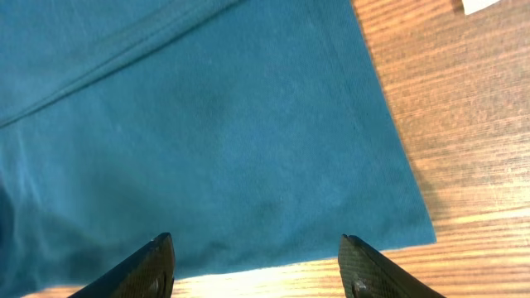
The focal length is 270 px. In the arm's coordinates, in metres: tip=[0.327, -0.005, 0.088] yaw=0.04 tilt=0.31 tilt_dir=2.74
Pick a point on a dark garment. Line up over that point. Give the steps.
Dark garment: pixel (195, 120)
Spot straight below the gripper: (303, 157)
Offset right in the image ≈ -0.083 m
Offset up in the image ≈ 0.021 m
Image right, in the arm's axes = (cos(yaw), sin(yaw)) = (cos(0.04), sin(0.04)) = (0.999, 0.040)
Image up, in the arm's axes = (-sin(yaw), cos(yaw)) = (-0.040, 0.999)
Move = offset right × image right + offset up × image up = -0.083 × (0.999, 0.040) + 0.021 × (-0.040, 0.999) = (-0.084, 0.018) m
Goal = tip + move = (0.327, -0.005) + (-0.084, 0.018) = (0.243, 0.013) m
Distance to move = √((-0.084)² + 0.018²) = 0.086 m
Already lined up (within 0.02 m)? 0.086 ≥ 0.02, so no
